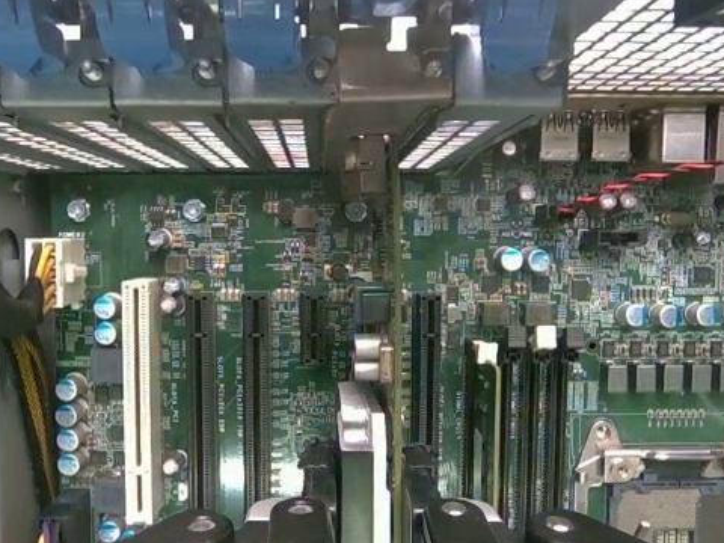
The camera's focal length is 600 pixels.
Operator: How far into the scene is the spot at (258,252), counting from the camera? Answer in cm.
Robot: It's 21.5 cm away.
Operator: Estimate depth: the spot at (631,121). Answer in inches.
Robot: About 8.1 in.
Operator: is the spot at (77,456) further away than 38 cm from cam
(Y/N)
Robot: N
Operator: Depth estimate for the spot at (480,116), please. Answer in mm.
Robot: The spot at (480,116) sits about 119 mm away.
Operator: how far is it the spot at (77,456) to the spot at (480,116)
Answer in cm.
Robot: Roughly 18.2 cm in a straight line.
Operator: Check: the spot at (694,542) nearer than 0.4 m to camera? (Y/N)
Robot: Y
